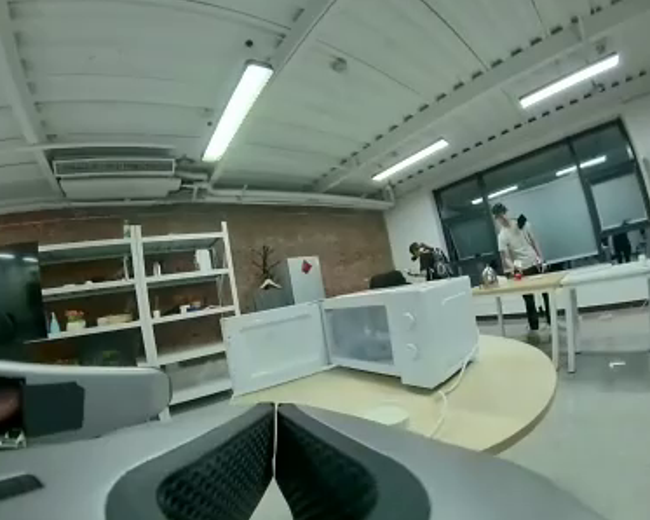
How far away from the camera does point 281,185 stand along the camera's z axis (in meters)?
4.255

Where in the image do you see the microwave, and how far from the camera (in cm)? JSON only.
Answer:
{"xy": [406, 330], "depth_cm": 63.1}

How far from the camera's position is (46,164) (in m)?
1.644

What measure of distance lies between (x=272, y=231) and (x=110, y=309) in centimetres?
249.3

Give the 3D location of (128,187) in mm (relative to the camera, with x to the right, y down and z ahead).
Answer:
(-2205, -877, 2468)

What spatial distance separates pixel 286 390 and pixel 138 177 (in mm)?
2822

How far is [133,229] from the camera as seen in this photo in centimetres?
223.5

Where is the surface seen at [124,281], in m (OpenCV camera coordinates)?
(-1.939, 0.189, 2.114)

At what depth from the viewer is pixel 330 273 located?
4474mm

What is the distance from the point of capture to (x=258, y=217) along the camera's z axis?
3.879 m

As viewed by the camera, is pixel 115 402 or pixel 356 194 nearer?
pixel 115 402

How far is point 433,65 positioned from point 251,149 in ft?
7.182

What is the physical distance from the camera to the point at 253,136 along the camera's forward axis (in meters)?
2.854

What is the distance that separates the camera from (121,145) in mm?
1947

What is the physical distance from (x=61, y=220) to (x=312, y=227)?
3.667 m

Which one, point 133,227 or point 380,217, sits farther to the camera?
point 380,217

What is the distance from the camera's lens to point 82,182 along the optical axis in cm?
199.9

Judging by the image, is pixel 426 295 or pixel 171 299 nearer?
pixel 426 295

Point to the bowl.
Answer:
(391, 412)
